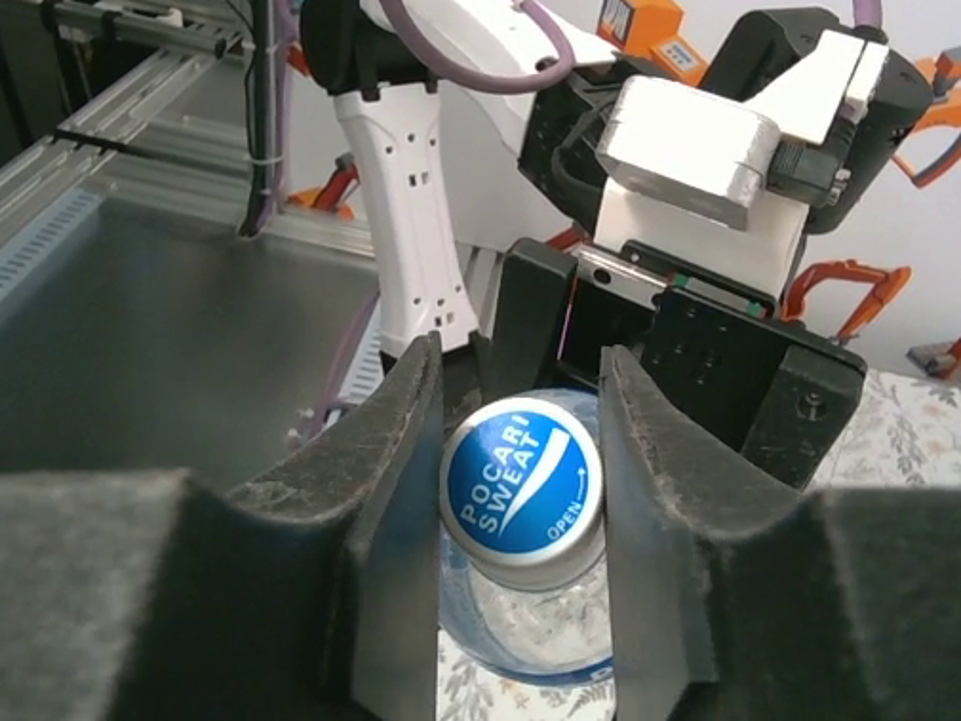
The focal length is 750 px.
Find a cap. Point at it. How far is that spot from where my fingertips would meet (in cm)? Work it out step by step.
Where the fingertips would meet: at (529, 361), depth ≈ 14.9 cm
Cap: at (520, 463), depth ≈ 11.3 cm
Ahead = object depth - fingertip depth = 11.3 - 14.9 = -3.6 cm
Right of the fingertips ≈ -0.1 cm
Down from the fingertips ≈ 1.1 cm
Total distance = √(ahead² + right² + down²) = √((-3.6)² + (-0.1)² + 1.1²) = 3.8 cm
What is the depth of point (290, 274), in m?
0.814
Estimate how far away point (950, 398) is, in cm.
86.5
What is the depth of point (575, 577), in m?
0.114
